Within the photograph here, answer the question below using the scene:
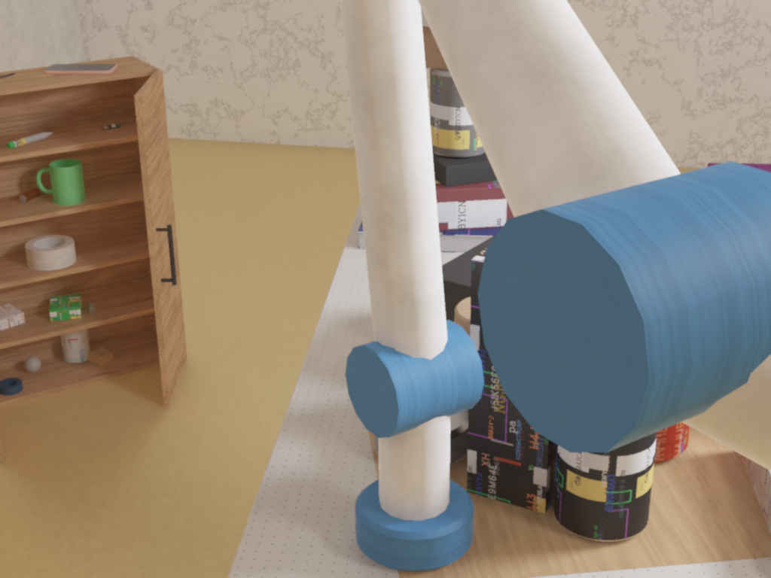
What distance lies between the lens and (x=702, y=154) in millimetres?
4429

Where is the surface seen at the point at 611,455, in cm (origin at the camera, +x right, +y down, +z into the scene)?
(16.6, 12.3, 86.4)

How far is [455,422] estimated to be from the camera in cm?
100.1

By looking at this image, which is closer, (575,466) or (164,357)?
(575,466)

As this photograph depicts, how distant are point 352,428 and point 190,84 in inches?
155.08

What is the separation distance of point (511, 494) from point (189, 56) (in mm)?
4074

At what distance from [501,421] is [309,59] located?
3877 millimetres

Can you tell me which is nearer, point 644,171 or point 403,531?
point 644,171

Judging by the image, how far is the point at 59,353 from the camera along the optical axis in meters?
2.99

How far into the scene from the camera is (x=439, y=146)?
4.842 ft

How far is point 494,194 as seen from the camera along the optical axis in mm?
1459

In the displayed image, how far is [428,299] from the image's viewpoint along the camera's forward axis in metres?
0.81

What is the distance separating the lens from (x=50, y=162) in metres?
2.81

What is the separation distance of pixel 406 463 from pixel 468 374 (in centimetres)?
8.0

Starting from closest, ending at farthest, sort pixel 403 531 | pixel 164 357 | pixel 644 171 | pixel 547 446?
pixel 644 171, pixel 403 531, pixel 547 446, pixel 164 357

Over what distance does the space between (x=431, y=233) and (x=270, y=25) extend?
156.82 inches

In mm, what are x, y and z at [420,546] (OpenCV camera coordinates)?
(26, 188, 854)

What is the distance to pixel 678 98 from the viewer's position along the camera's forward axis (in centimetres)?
437.0

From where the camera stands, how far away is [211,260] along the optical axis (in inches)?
142.88

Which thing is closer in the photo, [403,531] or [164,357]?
[403,531]

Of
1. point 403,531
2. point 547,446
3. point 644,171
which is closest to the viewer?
point 644,171

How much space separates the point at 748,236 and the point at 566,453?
58.8 centimetres

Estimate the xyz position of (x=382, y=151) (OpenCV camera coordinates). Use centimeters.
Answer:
(-0.2, -9.1, 77.9)
